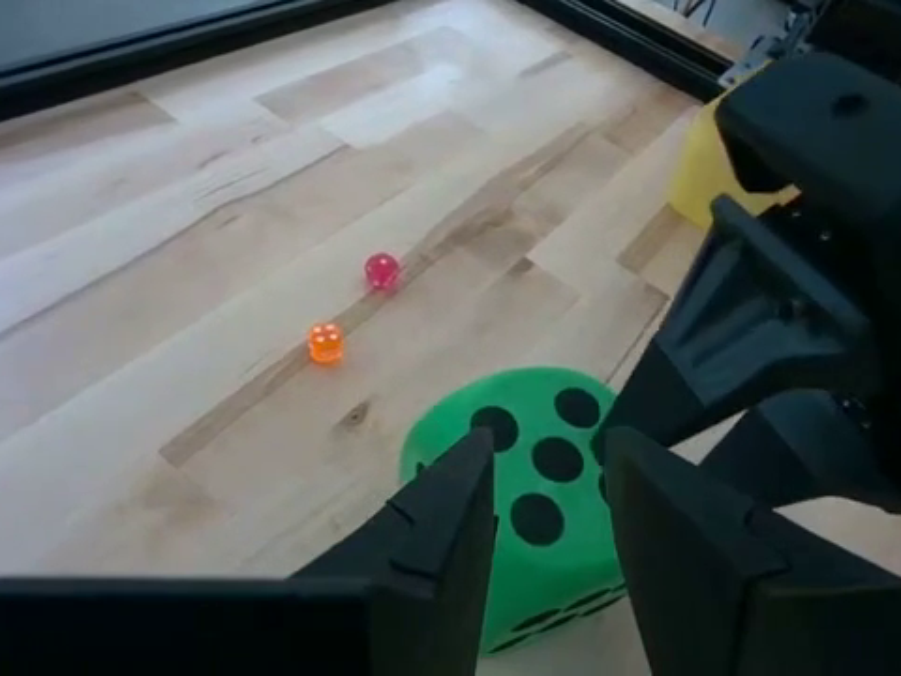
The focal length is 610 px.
If the green die @ (541, 406) were shoved sideways into the orange-red die @ (325, 340), which side of the green die @ (541, 406) would take the hit, left or right, as the camera sees it?
(A) left (B) right
A
If the green die @ (541, 406) were stacked directly on top of the orange-red die @ (325, 340), which way would the green die @ (541, 406) have to shift sideways in the image: right or left?
(A) left (B) right
A
